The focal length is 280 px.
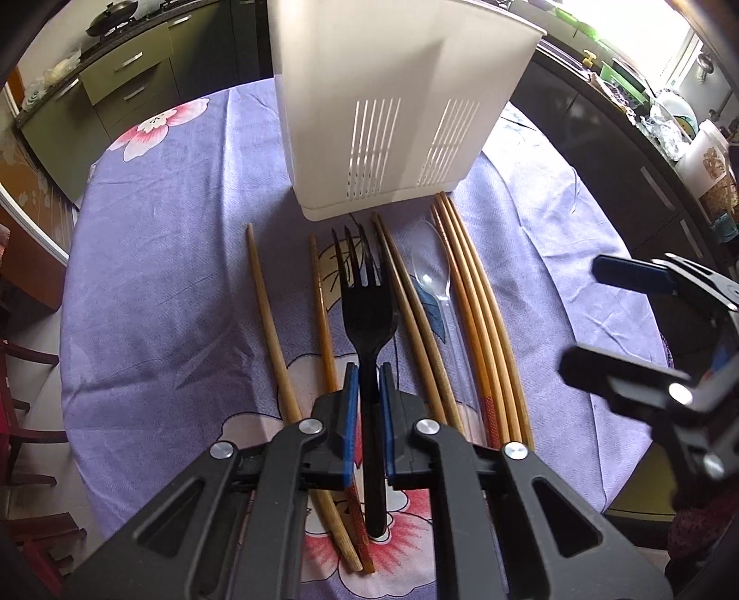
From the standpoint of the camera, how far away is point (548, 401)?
0.17 m

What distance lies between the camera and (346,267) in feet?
0.59

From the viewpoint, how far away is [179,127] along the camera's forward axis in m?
0.23

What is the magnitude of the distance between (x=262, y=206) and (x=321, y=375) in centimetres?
13.0

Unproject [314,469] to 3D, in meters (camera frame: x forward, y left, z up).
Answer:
(0.066, 0.014, -0.045)

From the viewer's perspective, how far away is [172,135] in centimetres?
22.2

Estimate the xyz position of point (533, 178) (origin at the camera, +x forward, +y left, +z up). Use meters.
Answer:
(0.249, -0.180, 0.134)

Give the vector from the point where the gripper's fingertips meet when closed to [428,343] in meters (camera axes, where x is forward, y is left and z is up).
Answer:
(0.038, -0.037, 0.010)

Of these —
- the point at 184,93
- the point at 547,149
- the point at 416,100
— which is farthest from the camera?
the point at 184,93

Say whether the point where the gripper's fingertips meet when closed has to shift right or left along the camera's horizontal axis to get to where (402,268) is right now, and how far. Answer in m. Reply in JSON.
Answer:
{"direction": "right", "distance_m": 0.023}

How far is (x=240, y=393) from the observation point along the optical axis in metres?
0.15

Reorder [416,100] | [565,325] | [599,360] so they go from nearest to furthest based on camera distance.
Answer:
1. [599,360]
2. [416,100]
3. [565,325]

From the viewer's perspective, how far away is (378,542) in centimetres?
12.3

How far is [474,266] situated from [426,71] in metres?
0.13

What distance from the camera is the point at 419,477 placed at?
0.07 metres

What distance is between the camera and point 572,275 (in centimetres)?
20.6

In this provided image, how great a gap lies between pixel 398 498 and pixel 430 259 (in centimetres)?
15.6

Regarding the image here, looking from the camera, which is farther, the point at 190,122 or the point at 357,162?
the point at 190,122

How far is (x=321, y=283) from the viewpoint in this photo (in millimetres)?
176

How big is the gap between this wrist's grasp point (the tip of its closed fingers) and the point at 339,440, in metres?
0.06

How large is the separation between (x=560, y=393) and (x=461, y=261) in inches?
4.96

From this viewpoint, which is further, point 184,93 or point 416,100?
point 184,93

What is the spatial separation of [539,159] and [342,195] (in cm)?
26.6

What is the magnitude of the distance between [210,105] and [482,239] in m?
0.34

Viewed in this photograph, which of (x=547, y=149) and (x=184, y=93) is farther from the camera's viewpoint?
(x=184, y=93)

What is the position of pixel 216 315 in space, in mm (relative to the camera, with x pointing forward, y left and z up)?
(161, 95, -8)

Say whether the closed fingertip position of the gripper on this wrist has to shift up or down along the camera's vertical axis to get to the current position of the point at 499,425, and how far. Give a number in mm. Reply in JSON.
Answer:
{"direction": "down", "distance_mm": 42}
